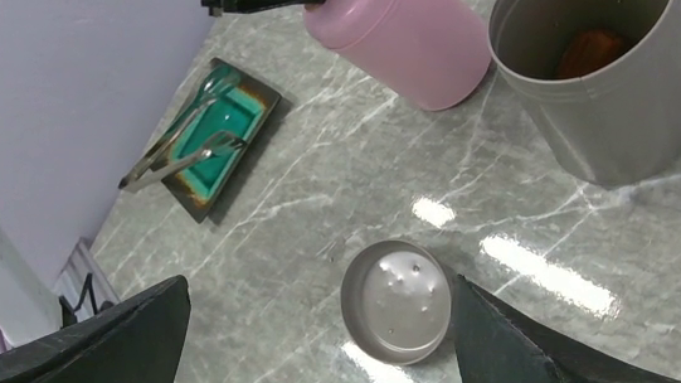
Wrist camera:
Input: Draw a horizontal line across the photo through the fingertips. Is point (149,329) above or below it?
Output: Point (149,329) appears below the fingertips in the photo.
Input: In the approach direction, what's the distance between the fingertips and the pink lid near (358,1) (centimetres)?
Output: Around 30.7 cm forward.
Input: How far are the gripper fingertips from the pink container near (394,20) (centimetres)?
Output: About 32.0 cm straight-line.
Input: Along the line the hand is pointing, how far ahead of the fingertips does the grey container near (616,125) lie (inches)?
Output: Roughly 6.5 in ahead of the tips.
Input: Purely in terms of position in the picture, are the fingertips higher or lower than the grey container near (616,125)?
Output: In the picture, the fingertips appear lower than the grey container near (616,125).
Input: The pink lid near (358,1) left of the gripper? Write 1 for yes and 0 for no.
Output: 0
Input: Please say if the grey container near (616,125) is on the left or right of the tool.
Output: My answer: right.
